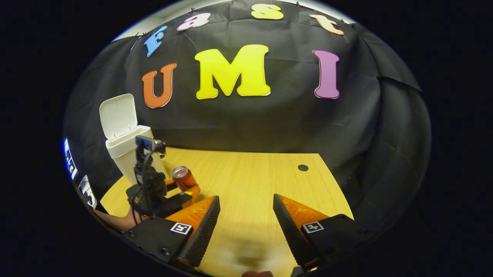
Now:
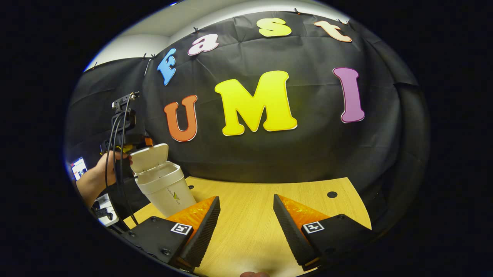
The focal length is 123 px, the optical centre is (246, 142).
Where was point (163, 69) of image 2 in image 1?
[149, 43]
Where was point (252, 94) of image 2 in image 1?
[229, 62]
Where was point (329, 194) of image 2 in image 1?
[299, 167]
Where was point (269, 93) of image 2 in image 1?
[246, 62]
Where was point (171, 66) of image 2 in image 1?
[157, 40]
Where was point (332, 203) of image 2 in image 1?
[304, 177]
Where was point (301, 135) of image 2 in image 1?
[274, 104]
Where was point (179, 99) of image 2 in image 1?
[158, 68]
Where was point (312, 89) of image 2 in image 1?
[290, 63]
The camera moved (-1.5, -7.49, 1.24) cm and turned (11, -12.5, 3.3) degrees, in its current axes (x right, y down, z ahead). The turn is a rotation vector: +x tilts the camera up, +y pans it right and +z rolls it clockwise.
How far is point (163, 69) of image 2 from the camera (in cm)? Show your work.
Same point in image 1: (149, 43)
Lens distortion: too large to triangulate
Depth ≈ 64.0 cm
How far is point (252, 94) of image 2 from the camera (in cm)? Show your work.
Same point in image 1: (229, 62)
Lens distortion: too large to triangulate
Depth ≈ 53.0 cm
